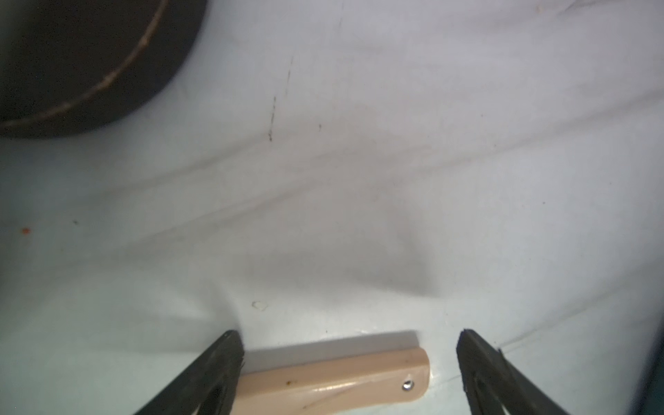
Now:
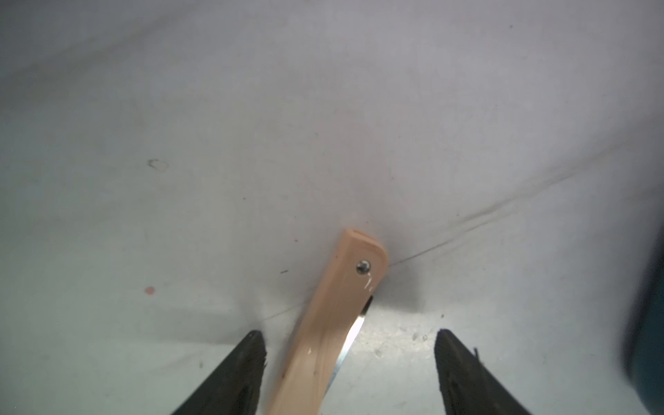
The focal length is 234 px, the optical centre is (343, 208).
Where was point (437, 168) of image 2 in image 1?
[482, 306]
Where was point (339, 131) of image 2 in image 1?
[407, 278]
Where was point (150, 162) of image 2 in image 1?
[251, 304]
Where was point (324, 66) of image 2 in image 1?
[400, 230]
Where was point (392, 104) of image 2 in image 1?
[450, 258]
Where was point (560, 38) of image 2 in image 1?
[579, 210]
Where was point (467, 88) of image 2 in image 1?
[509, 246]
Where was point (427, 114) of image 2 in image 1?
[477, 265]
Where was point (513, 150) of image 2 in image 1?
[540, 291]
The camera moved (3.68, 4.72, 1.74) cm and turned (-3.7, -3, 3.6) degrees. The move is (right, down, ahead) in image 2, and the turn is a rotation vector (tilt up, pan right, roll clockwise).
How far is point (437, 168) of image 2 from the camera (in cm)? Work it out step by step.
In image 1: (482, 306)
Lens distortion: small
Corrected for the turn = (482, 306) rotated by (3.7, 3, -3.6) degrees = (501, 282)
Disparity in y = 282 - 168 = 114 px
Pixels from centre = 282 - 208 = 74 px
Depth = (focal length · move down - pixels from centre · move ahead) / disparity = (234 · 4.72 - 74 · 1.74) / 114 = (1104.48 - 128.76) / 114 = 975.72 / 114 = 8.6 cm
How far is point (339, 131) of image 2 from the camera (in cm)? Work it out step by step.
In image 1: (407, 278)
Lens distortion: small
Corrected for the turn = (407, 278) rotated by (3.7, 3, -3.6) degrees = (423, 258)
Disparity in y = 258 - 131 = 127 px
Pixels from centre = 258 - 208 = 50 px
Depth = (focal length · move down - pixels from centre · move ahead) / disparity = (234 · 4.72 - 50 · 1.74) / 127 = (1104.48 - 87) / 127 = 1017.48 / 127 = 8.0 cm
